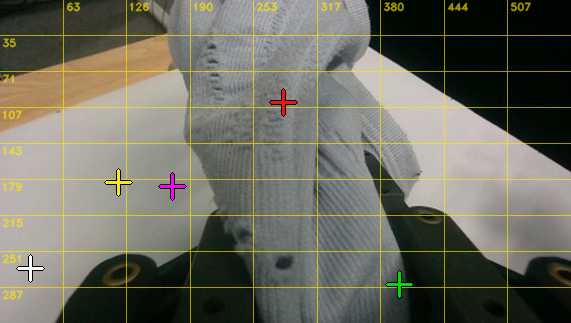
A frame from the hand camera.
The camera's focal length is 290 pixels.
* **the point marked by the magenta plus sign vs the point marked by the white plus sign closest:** point marked by the white plus sign
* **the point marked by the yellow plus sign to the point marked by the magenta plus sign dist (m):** 0.04
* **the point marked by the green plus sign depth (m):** 0.07
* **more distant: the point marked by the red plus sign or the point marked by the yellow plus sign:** point marked by the yellow plus sign
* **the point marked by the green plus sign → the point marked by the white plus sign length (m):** 0.24
